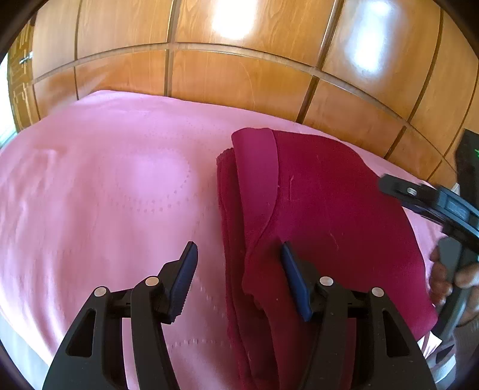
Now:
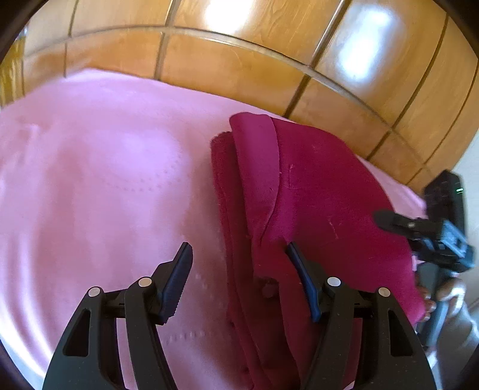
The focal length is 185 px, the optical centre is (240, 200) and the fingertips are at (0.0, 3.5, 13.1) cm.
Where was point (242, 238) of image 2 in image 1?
[239, 254]
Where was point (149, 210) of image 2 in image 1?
[160, 231]
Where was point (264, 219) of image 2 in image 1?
[259, 232]
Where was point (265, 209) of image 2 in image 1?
[260, 223]
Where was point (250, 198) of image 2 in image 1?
[247, 213]
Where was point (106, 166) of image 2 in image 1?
[120, 188]
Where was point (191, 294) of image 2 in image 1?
[196, 305]
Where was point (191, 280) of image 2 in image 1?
[196, 292]
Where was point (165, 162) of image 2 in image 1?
[175, 182]
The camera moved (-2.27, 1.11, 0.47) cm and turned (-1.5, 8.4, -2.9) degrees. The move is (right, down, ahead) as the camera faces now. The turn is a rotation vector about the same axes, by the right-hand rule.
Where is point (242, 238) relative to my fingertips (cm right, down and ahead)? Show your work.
Match in image 1: (239, 254)
Lens distortion: small
With the camera's turn undone = (239, 254) rotated by (1.5, -8.4, 2.9) degrees = (209, 249)
Shift in x = 209 - 242 = -33 px
Pixels from centre = 209 - 240 = -31 px
Depth = (focal length * move right - pixels from centre * move ahead) / shift = (185 * (-2.27) - (-31) * 0.47) / (-33) = (-419.95 - (-14.57)) / (-33) = -405.38 / (-33) = 12.3 cm
Right of the camera = (x - centre x) * depth / focal length = (242 - 240) * 12.3 / 185 = 0.1 cm
Down from the camera = (y - centre y) * depth / focal length = (238 - 200) * 12.3 / 185 = 2.5 cm
From the fingertips = (right, down, depth) - fingertips = (0.1, 2.5, 12.3) - (0.0, 3.5, 13.1) = (0.1, -1.0, -0.8) cm
Would the fingertips close on that exact spot? maybe
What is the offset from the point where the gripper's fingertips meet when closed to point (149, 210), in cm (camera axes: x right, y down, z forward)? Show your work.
Match in image 1: (160, 231)
Lens distortion: small
With the camera's turn undone = (160, 231) rotated by (1.5, -8.4, 2.9) degrees = (124, 223)
Shift in x = 124 - 149 = -25 px
Pixels from centre = 124 - 240 = -116 px
Depth = (focal length * move right - pixels from centre * move ahead) / shift = (185 * (-2.27) - (-116) * 0.47) / (-25) = (-419.95 - (-54.52)) / (-25) = -365.43 / (-25) = 14.6 cm
Right of the camera ~ -7.9 cm
Down from the camera ~ 0.9 cm
From the fingertips = (right, down, depth) - fingertips = (-7.9, 0.9, 14.6) - (0.0, 3.5, 13.1) = (-7.9, -2.6, 1.5) cm
Would the fingertips close on that exact spot? no
